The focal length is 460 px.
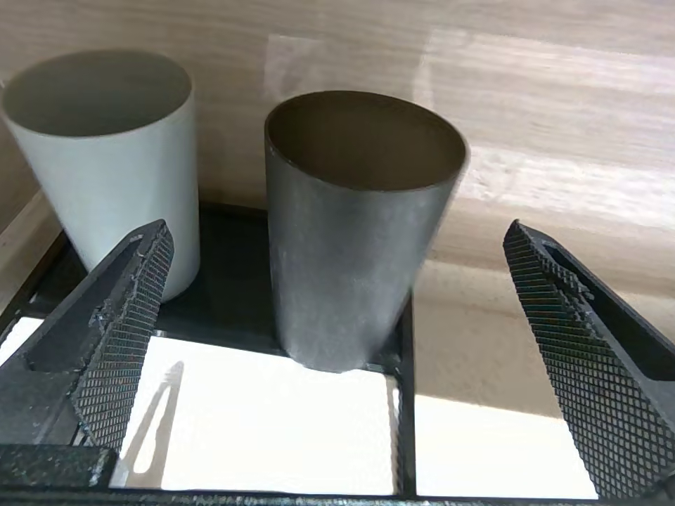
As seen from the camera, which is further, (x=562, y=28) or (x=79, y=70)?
(x=562, y=28)

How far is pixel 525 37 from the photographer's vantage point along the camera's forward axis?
0.242 m

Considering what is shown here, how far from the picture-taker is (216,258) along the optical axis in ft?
0.879

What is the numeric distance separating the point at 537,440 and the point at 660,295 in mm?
157

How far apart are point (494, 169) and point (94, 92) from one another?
0.234m

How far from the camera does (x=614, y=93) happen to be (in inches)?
10.14

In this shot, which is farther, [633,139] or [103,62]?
[633,139]

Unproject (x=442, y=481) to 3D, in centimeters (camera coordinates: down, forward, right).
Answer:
(13.4, 26.8, 6.1)

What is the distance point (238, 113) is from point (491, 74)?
0.491 ft

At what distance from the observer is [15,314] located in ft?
0.736

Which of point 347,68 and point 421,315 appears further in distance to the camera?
point 421,315

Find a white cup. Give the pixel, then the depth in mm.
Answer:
(105, 162), 169 mm

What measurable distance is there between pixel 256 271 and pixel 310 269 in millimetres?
95

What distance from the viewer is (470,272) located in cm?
35.5

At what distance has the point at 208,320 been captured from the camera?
23.9 centimetres

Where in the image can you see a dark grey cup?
(355, 224)

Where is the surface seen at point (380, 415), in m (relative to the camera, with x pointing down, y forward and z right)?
(0.077, 0.217, 0.020)

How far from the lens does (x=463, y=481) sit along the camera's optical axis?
272 millimetres

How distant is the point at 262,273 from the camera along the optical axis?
0.870 feet
